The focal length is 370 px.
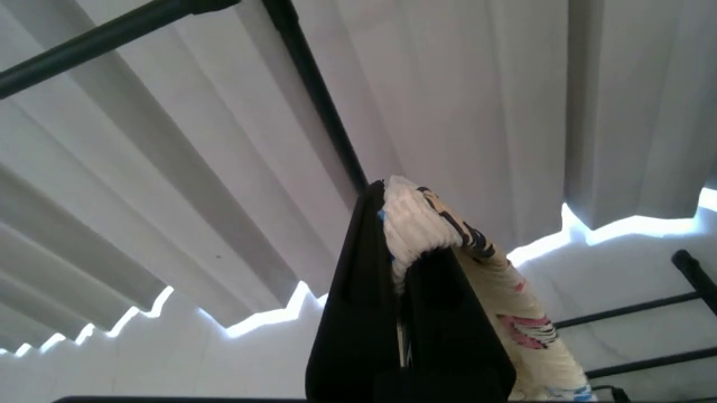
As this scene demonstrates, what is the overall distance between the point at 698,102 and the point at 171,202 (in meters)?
1.287

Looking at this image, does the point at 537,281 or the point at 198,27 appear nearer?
the point at 198,27

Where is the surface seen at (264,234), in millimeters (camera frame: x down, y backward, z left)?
(91, -1082, 268)

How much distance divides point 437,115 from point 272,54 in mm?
386

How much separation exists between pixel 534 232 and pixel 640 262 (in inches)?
11.87

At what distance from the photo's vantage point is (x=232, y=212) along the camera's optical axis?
1.025 meters

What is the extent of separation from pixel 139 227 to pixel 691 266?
153.3 centimetres

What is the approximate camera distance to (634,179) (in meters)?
1.008

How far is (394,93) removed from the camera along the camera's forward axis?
0.805 metres

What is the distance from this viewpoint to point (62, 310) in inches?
56.62

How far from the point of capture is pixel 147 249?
3.468 ft

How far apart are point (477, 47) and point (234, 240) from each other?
0.818 metres

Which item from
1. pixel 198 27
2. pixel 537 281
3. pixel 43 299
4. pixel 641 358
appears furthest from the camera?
pixel 43 299

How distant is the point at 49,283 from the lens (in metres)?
1.309

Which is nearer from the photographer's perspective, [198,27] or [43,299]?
[198,27]

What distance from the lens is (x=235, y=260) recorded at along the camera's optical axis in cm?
111.9

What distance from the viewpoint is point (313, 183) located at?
96.8cm

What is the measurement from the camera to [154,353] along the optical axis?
1388 millimetres

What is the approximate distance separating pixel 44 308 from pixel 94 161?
993mm

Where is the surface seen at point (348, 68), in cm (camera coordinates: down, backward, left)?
(-28.1, -75.9, 1.4)

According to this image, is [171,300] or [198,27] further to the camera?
[171,300]

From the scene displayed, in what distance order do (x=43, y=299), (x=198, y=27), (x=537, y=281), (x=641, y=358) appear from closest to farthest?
(x=198, y=27)
(x=641, y=358)
(x=537, y=281)
(x=43, y=299)

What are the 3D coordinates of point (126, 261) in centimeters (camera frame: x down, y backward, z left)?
(20.6, -130.5, 82.4)
